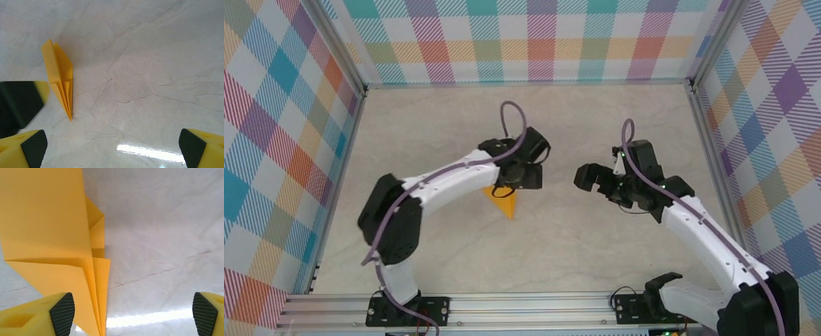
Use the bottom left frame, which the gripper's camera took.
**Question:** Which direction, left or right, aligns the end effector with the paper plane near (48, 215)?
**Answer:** Left.

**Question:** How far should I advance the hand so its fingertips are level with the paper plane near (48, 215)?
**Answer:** 6.9 centimeters.

